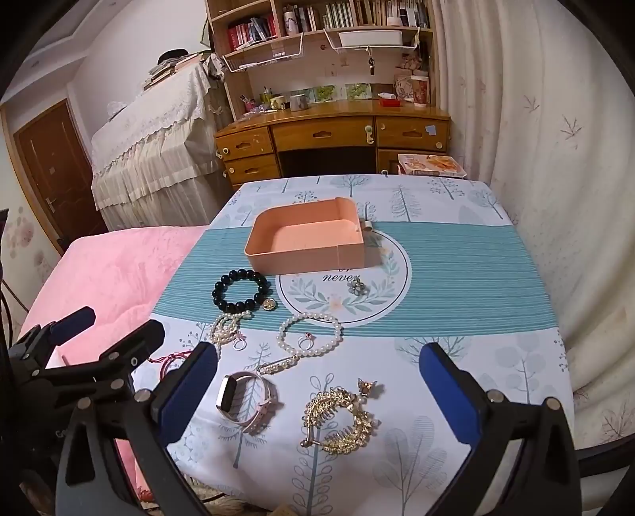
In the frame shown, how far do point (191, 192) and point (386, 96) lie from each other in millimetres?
1293

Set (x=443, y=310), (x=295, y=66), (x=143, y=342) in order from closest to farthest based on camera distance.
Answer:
1. (x=143, y=342)
2. (x=443, y=310)
3. (x=295, y=66)

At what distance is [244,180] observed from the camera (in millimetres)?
1268

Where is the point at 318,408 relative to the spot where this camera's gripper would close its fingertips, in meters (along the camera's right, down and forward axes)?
(0.000, 0.106, 0.099)

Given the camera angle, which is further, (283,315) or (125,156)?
(125,156)

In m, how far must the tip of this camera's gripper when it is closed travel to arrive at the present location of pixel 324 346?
0.160

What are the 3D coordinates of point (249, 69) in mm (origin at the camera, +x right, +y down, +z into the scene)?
(-463, -1373, 1152)

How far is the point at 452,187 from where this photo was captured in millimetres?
479

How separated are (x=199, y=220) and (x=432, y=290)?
4.909ft

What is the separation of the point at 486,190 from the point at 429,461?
56.9cm

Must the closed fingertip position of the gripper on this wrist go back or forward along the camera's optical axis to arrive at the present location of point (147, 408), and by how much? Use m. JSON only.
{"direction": "back", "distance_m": 0.073}

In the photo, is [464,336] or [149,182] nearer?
[464,336]

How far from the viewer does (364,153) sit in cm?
111.8

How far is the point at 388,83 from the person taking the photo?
43.03 inches

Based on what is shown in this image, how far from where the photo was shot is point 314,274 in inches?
14.25

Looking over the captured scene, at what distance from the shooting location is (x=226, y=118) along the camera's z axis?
1.199 meters

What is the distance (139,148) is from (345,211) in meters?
1.601

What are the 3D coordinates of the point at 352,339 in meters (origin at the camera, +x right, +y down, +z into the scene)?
(0.041, 0.080, 0.282)

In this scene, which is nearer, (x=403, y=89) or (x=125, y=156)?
(x=403, y=89)

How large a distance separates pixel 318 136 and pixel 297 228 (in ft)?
2.599

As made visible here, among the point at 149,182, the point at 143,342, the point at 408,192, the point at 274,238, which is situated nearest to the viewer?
the point at 143,342

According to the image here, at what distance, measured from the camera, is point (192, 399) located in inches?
3.04

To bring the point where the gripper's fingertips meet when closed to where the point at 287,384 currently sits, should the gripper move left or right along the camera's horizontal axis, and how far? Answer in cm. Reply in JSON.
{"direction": "left", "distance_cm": 3.6}

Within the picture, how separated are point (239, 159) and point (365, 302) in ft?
3.866

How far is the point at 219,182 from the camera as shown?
131.0 centimetres

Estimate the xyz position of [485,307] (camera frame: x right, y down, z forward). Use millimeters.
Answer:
(228, 46, 272)

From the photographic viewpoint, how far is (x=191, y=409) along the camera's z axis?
75 millimetres
